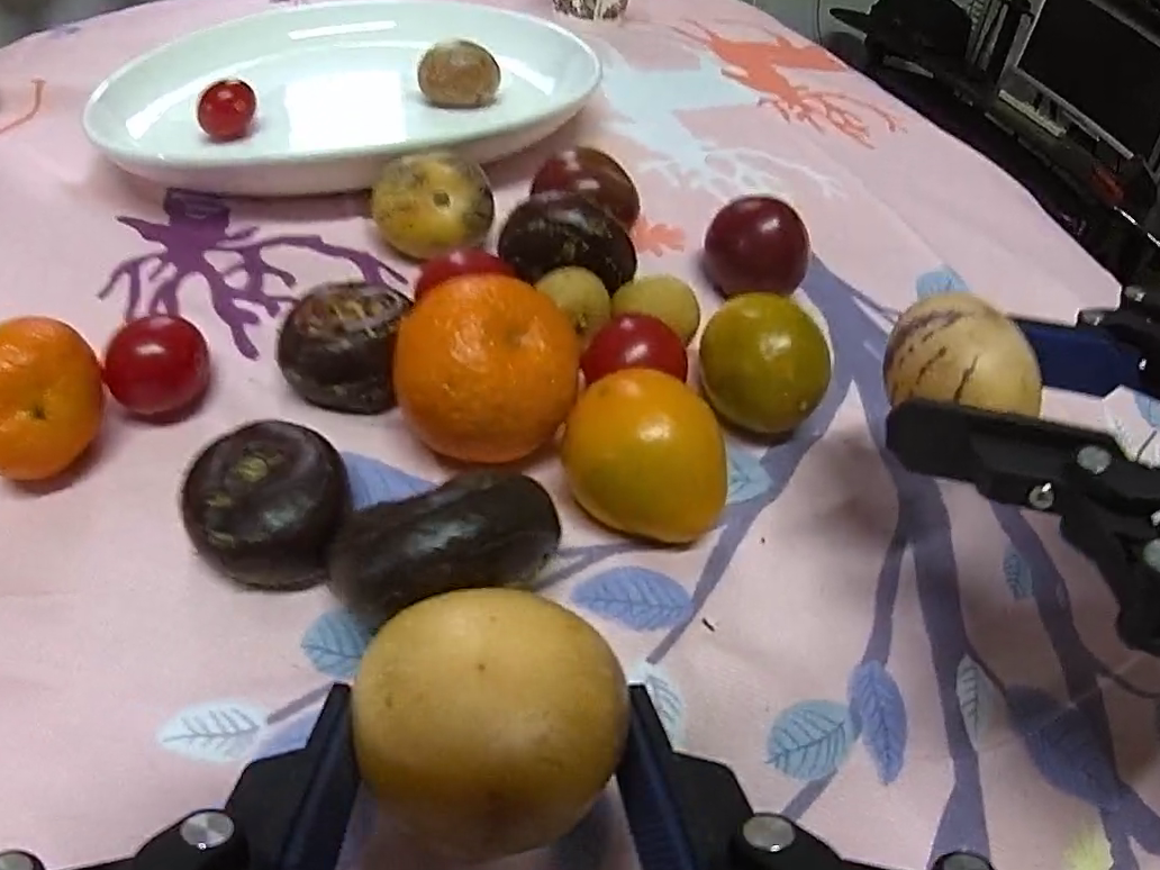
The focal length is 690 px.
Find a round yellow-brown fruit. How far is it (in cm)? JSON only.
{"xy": [492, 716], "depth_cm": 9.6}
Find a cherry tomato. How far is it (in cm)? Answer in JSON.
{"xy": [225, 109], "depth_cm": 25.6}
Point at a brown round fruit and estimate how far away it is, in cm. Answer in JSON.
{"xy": [455, 72], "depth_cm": 27.6}
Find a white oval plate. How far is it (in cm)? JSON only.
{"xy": [352, 160], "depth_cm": 21.2}
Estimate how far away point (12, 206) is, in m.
0.25
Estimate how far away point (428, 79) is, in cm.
28.1
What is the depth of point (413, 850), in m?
0.12
